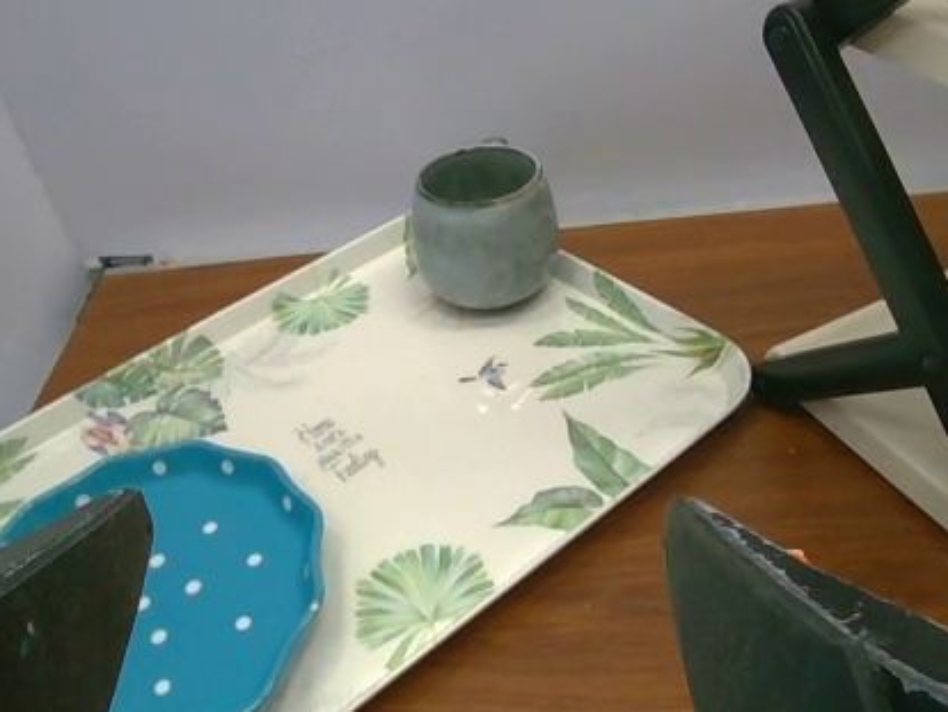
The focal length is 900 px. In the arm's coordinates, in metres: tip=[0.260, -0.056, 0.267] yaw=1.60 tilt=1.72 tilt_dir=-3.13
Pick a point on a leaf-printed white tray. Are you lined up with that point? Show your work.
Leaf-printed white tray: at (454, 440)
Going straight down, the gripper lands: below the image
Gap right in the image ≈ -0.022 m
Gap up in the image ≈ 0.270 m
Image right, in the arm's axes = (cos(yaw), sin(yaw)) = (cos(1.60), sin(1.60)) = (-0.029, 1.000)
Image up, in the arm's axes = (-sin(yaw), cos(yaw)) = (-1.000, -0.029)
Move = gap right · image right + gap up · image up = -0.022 · (-0.029, 1.000) + 0.270 · (-1.000, -0.029) = (-0.269, -0.030) m
New position = tip + move = (0.260, -0.056) + (-0.269, -0.030) = (-0.009, -0.086) m
Length of the move = √((-0.269)² + (-0.030)²) = 0.271 m
Lined up (within 0.02 m)? 0.271 ≥ 0.02, so no
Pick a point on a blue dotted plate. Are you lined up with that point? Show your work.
Blue dotted plate: at (232, 594)
Going straight down, the gripper lands: below the image
Gap right in the image ≈ -0.131 m
Gap up in the image ≈ 0.168 m
Image right, in the arm's axes = (cos(yaw), sin(yaw)) = (cos(1.60), sin(1.60)) = (-0.029, 1.000)
Image up, in the arm's axes = (-sin(yaw), cos(yaw)) = (-1.000, -0.029)
Move = gap right · image right + gap up · image up = -0.131 · (-0.029, 1.000) + 0.168 · (-1.000, -0.029) = (-0.164, -0.136) m
New position = tip + move = (0.260, -0.056) + (-0.164, -0.136) = (0.096, -0.192) m
Length of the move = √((-0.164)² + (-0.136)²) = 0.213 m
Lined up (within 0.02 m)? 0.213 ≥ 0.02, so no
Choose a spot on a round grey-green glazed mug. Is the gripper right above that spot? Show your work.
Round grey-green glazed mug: at (486, 223)
Going straight down, the gripper lands: below the image
Gap right in the image ≈ 0.009 m
Gap up in the image ≈ 0.373 m
Image right, in the arm's axes = (cos(yaw), sin(yaw)) = (cos(1.60), sin(1.60)) = (-0.029, 1.000)
Image up, in the arm's axes = (-sin(yaw), cos(yaw)) = (-1.000, -0.029)
Move = gap right · image right + gap up · image up = 0.009 · (-0.029, 1.000) + 0.373 · (-1.000, -0.029) = (-0.373, -0.002) m
New position = tip + move = (0.260, -0.056) + (-0.373, -0.002) = (-0.113, -0.058) m
Length of the move = √((-0.373)² + (-0.002)²) = 0.373 m
Lined up (within 0.02 m)? 0.373 ≥ 0.02, so no
